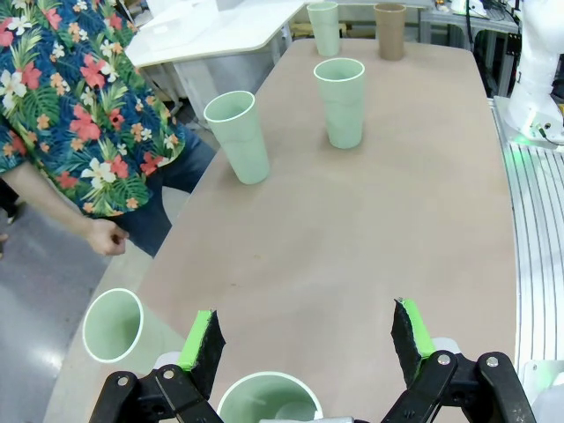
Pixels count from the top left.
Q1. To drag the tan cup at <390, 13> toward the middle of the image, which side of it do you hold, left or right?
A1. left

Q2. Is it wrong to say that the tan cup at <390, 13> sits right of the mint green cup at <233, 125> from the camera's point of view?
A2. no

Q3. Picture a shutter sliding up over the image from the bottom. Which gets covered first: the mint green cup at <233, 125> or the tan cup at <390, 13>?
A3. the mint green cup

